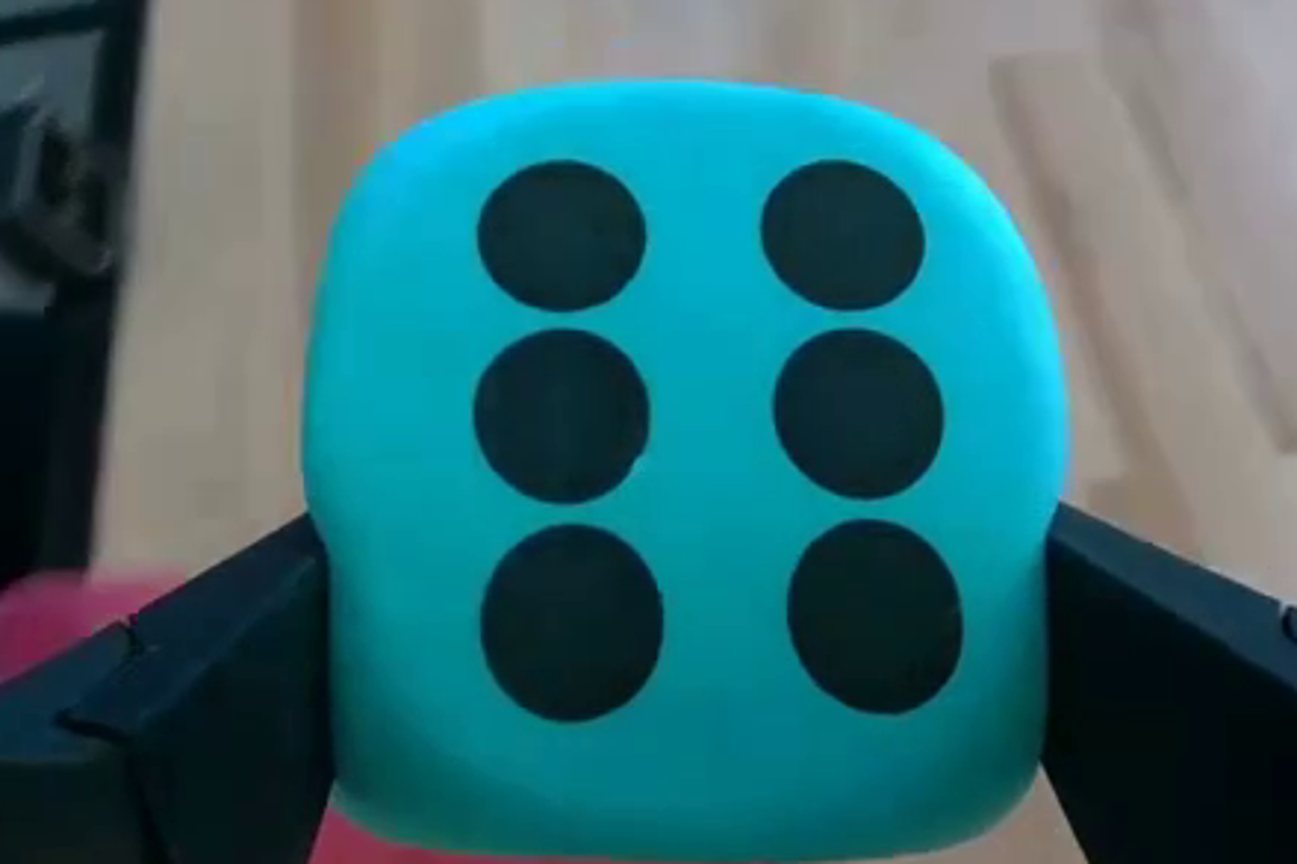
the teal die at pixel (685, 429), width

My estimate is 73 millimeters.

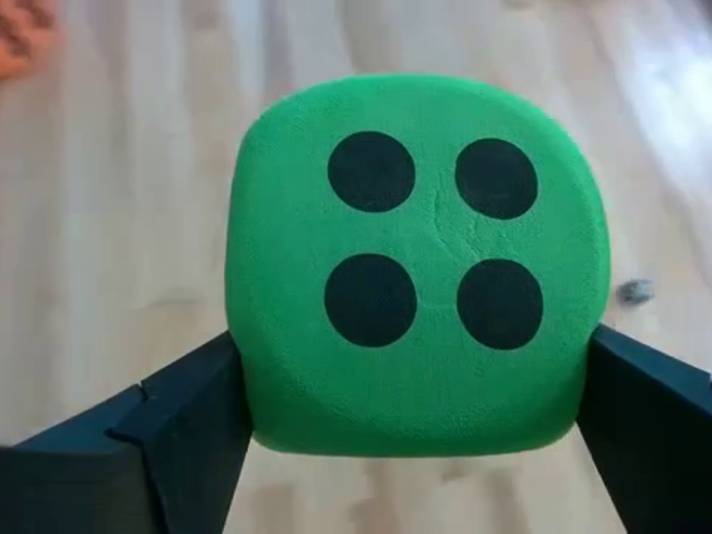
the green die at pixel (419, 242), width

My estimate is 73 millimeters.

